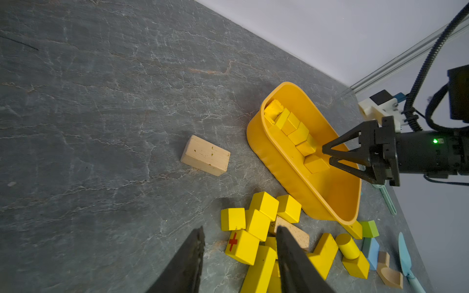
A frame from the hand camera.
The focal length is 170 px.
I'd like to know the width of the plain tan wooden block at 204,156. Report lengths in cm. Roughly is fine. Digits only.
4
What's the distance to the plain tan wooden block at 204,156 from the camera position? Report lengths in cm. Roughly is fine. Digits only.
22
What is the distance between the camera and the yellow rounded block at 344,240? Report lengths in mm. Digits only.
311
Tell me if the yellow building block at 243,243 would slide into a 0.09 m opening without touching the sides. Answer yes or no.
Yes
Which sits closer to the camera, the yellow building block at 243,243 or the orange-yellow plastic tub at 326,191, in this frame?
yellow building block
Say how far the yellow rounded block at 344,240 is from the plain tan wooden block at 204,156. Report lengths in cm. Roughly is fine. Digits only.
31
